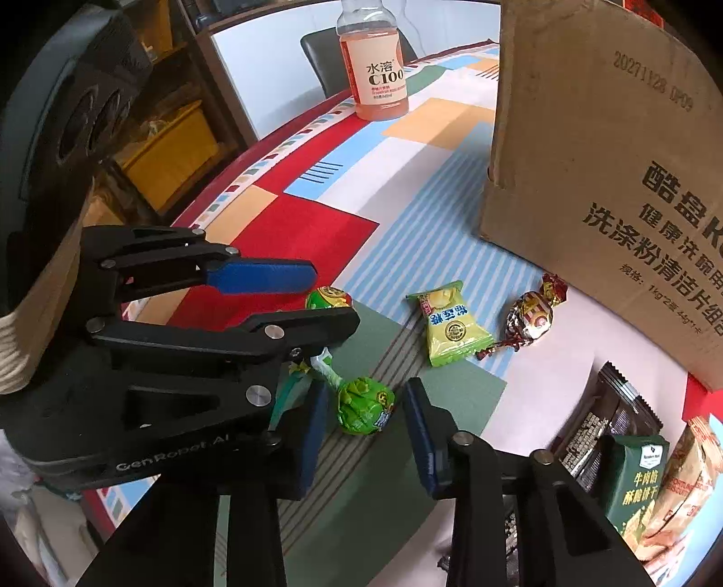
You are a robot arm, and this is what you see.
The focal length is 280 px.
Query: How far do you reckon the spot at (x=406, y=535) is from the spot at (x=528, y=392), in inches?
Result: 3.5
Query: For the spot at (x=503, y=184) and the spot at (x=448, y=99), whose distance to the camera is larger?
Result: spot at (x=448, y=99)
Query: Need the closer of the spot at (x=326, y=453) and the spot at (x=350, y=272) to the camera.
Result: spot at (x=326, y=453)
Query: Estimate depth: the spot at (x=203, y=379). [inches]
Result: 2.5
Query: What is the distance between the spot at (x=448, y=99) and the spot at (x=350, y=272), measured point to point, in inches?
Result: 11.5
